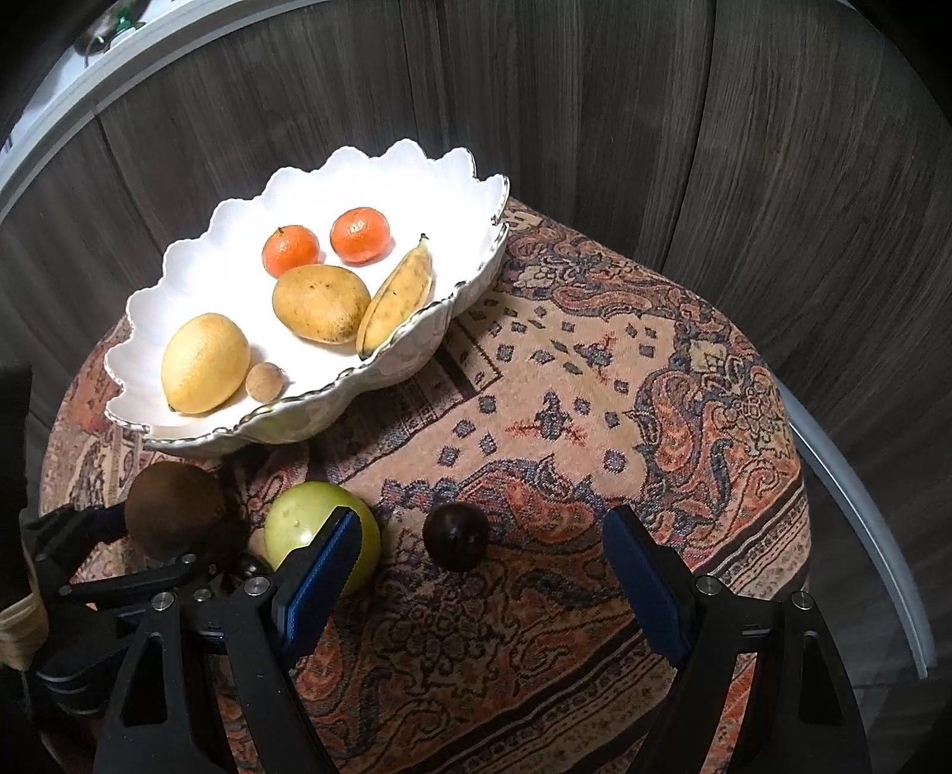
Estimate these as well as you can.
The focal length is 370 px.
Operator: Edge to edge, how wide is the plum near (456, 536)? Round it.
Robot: roughly 1 in
